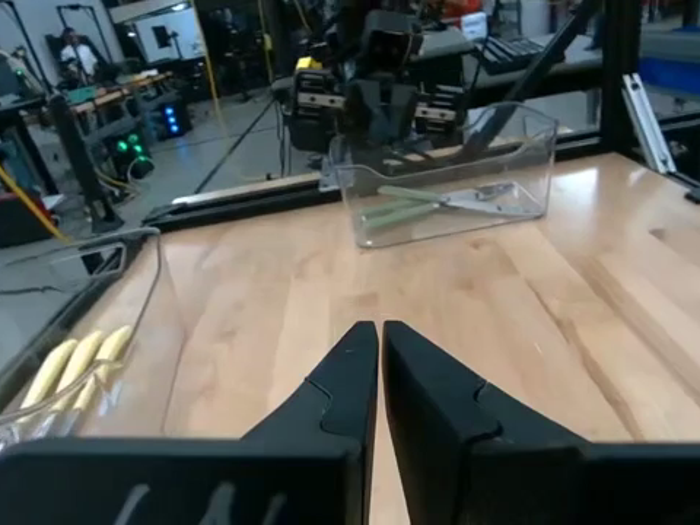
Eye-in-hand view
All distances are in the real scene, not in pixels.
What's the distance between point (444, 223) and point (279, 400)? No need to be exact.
0.30 m
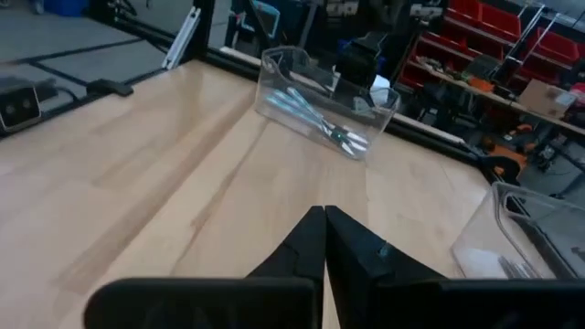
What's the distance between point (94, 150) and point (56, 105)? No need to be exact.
0.10 m
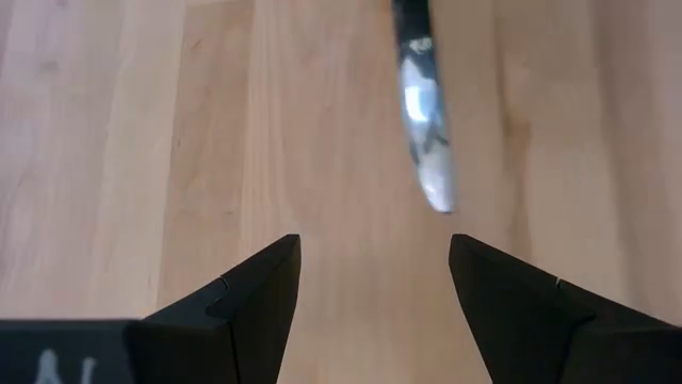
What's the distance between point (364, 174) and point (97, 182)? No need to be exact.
0.17 m
